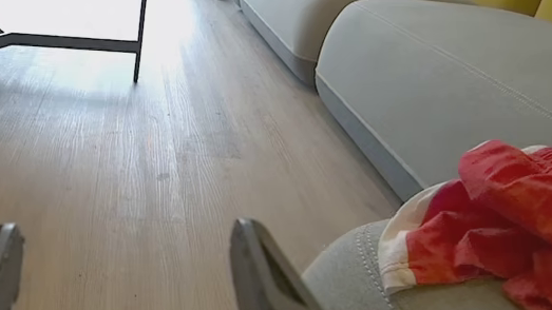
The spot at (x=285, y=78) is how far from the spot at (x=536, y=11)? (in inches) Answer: Straight line: 29.0 inches.
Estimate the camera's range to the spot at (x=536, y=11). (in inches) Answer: It's 70.9 inches away.
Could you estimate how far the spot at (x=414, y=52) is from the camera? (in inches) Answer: It's roughly 47.0 inches from the lens.
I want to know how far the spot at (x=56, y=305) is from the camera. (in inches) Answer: Looks like 28.6 inches.
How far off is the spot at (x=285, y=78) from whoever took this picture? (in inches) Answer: It's about 74.3 inches away.
